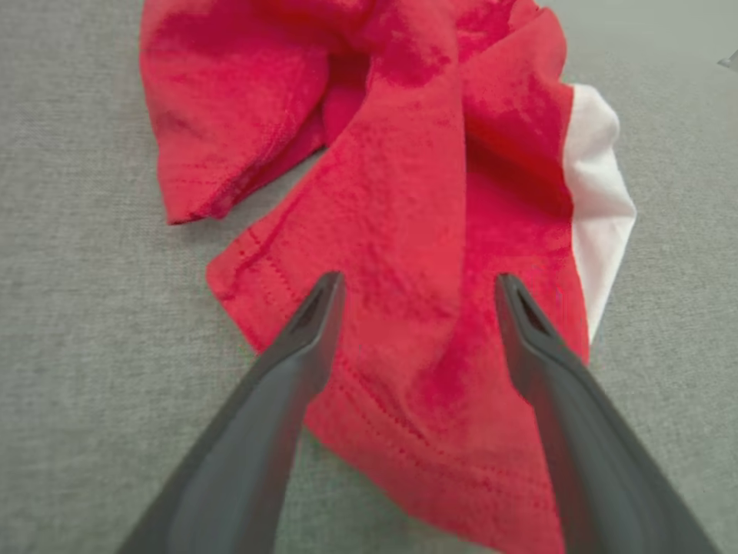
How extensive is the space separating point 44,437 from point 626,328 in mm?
203

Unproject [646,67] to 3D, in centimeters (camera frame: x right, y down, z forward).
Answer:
(24.1, -18.2, 29.0)

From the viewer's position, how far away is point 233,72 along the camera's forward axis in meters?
0.13

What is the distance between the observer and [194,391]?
4.45 inches

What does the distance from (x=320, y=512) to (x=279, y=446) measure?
51mm

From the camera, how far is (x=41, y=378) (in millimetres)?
108

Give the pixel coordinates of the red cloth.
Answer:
(408, 230)

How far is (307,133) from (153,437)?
115mm

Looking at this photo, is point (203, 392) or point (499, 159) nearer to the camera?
point (203, 392)

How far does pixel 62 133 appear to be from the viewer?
14.0cm

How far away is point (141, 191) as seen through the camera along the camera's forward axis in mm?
136

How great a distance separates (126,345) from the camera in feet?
0.38

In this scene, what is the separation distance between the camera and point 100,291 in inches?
4.71

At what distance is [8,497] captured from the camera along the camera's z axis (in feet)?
0.32

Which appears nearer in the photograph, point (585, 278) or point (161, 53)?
point (161, 53)

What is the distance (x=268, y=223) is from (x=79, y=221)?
0.06m

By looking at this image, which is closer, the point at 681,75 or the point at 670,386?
the point at 670,386

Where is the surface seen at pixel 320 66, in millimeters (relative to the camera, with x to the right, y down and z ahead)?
(-18, -79, 140)
